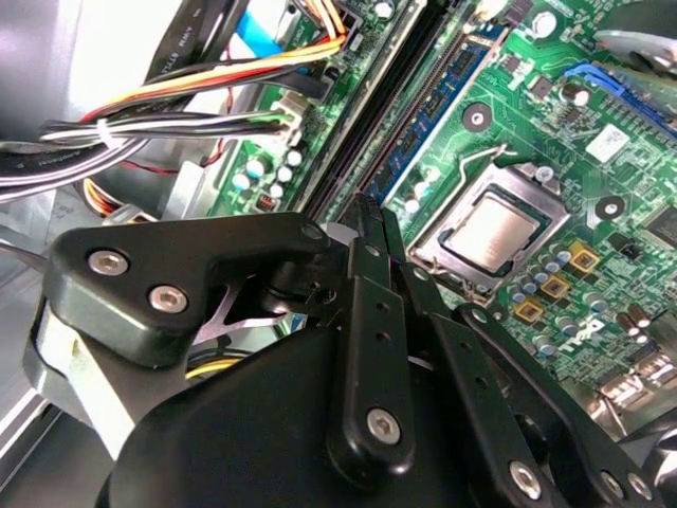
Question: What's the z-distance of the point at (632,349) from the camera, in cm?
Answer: 22.6 cm

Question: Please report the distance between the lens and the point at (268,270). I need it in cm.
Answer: 11.2 cm

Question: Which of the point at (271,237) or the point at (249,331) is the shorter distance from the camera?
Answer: The point at (271,237)

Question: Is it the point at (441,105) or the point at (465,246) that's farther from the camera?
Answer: The point at (465,246)

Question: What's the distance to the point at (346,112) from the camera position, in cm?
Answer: 17.1 cm

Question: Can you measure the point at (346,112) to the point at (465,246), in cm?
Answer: 8.3 cm

